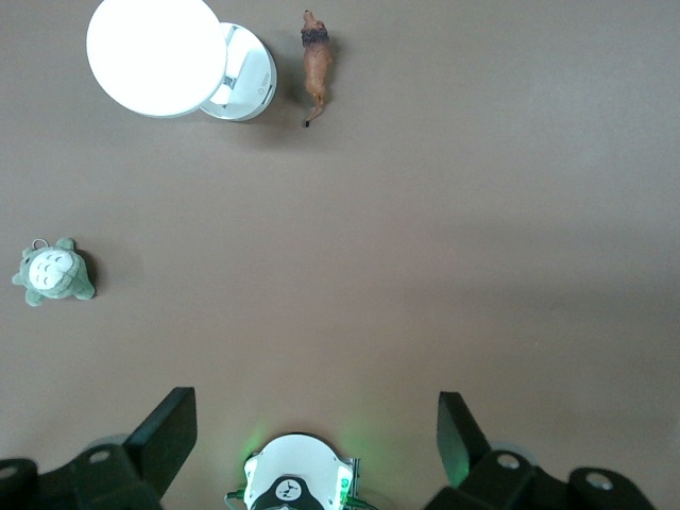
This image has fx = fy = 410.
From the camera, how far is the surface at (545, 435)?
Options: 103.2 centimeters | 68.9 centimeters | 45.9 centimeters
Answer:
68.9 centimeters
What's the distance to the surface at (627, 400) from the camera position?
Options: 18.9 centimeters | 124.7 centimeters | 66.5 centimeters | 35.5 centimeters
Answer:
66.5 centimeters
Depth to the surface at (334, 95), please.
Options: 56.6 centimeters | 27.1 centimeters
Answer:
56.6 centimeters
